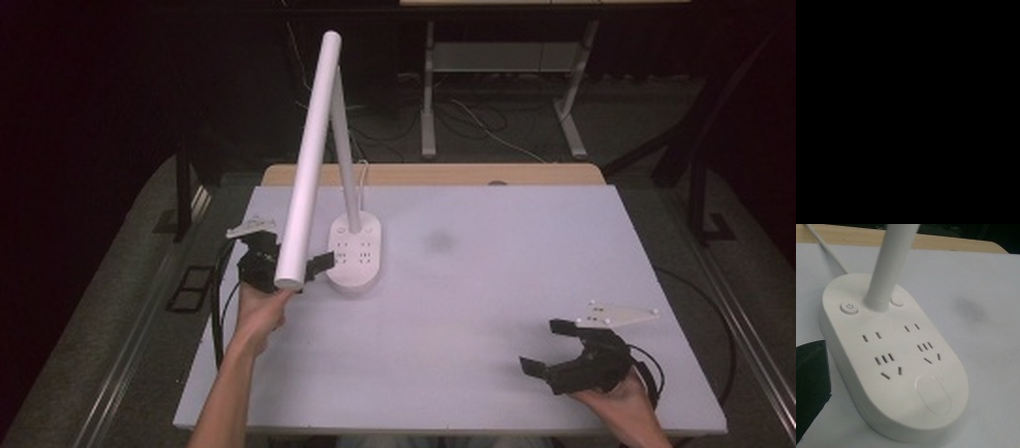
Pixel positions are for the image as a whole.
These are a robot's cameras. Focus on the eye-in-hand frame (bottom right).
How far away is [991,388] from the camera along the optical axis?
0.818 feet

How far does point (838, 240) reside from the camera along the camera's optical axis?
375 mm

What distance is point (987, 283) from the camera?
1.360 feet

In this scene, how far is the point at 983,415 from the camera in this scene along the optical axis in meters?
0.223

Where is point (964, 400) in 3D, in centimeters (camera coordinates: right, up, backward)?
(4.7, -5.4, -18.7)

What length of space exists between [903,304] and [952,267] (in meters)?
0.211

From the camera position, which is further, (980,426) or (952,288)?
(952,288)

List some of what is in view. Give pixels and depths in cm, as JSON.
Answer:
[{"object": "stem", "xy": [893, 261], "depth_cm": 18.0}, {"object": "round power button", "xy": [849, 309], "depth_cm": 20.4}]

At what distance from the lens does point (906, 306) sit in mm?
238

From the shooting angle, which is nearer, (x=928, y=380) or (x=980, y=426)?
(x=928, y=380)

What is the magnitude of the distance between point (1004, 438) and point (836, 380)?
16.6cm

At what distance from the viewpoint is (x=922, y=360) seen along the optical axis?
7.82 inches

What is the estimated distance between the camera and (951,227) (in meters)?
2.234

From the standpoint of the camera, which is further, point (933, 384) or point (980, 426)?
point (980, 426)

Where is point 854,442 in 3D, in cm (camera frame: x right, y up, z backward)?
(-3.9, -7.8, -16.8)

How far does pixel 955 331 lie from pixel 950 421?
145 millimetres

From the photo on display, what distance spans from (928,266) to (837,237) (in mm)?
162

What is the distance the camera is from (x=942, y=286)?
35.1cm
